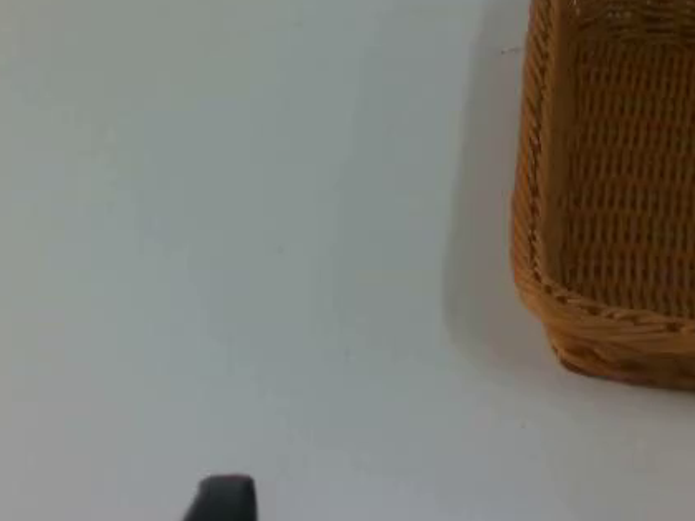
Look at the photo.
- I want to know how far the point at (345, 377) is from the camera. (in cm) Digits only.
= 47.9
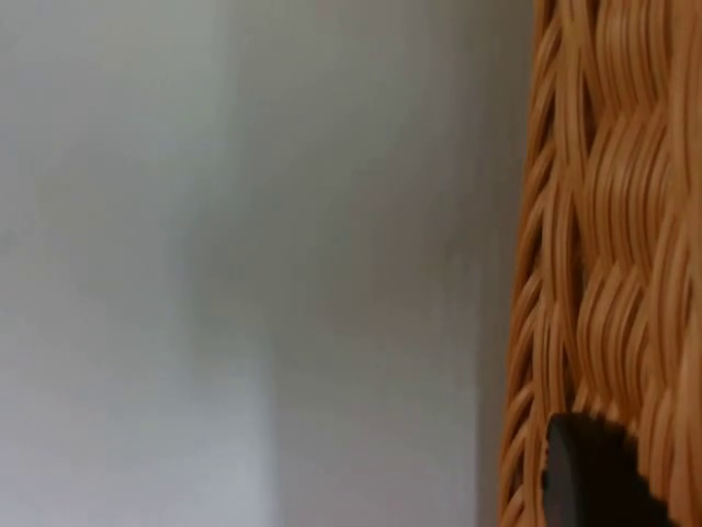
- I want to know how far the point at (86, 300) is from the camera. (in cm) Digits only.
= 14.7
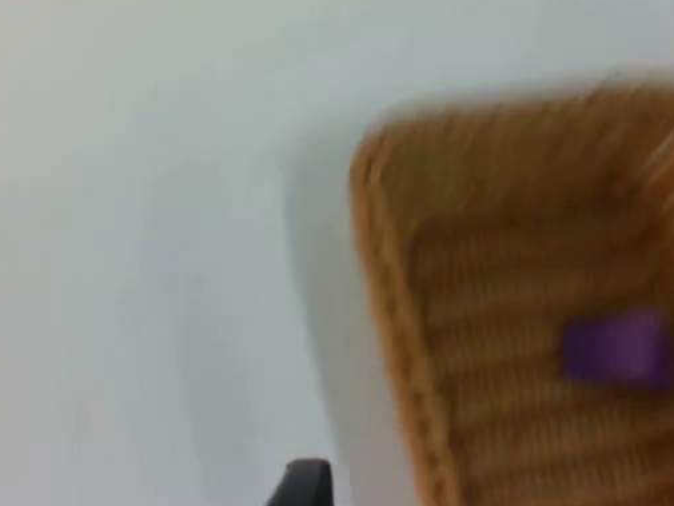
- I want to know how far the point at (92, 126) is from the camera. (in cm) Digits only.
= 45.1
